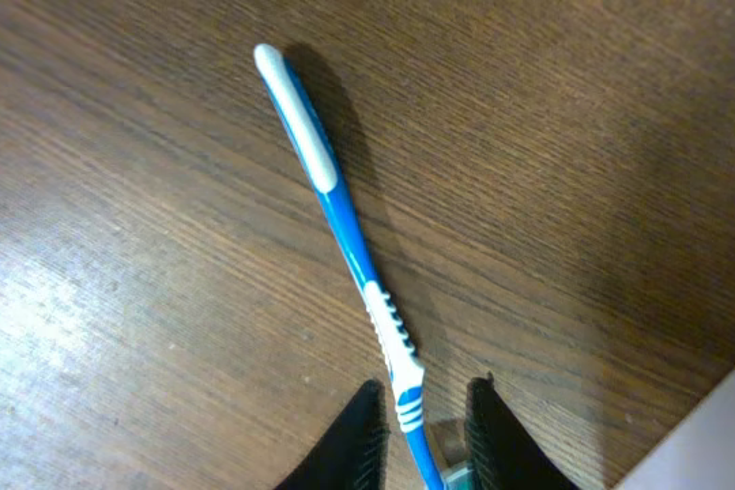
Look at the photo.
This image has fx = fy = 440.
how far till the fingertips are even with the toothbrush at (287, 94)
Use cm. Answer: 7.1 centimeters
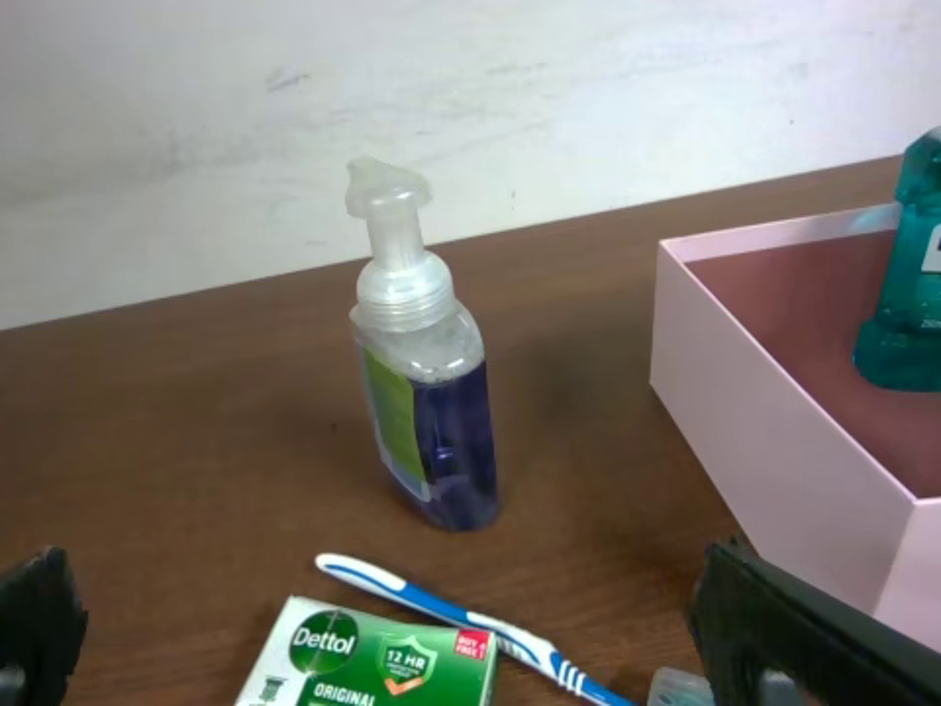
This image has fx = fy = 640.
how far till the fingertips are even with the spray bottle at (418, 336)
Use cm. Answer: 16.6 centimeters
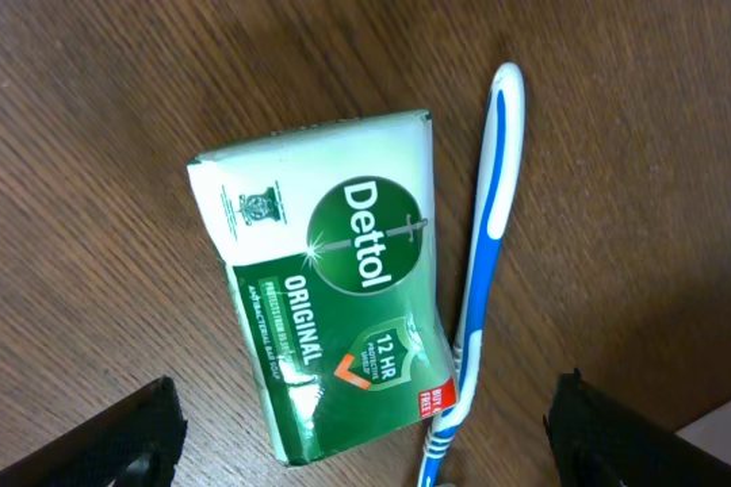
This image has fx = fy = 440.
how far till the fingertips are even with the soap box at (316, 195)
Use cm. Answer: 2.0 centimeters
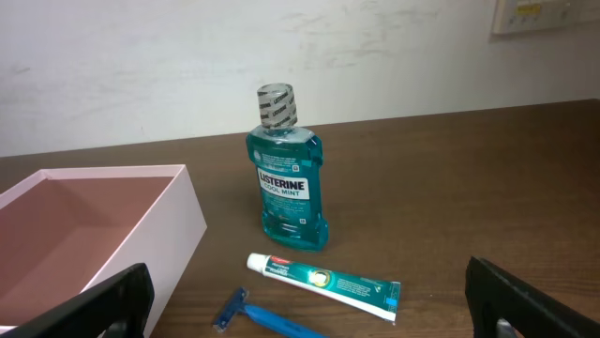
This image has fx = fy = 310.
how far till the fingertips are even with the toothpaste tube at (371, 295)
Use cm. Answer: 12.1 centimeters
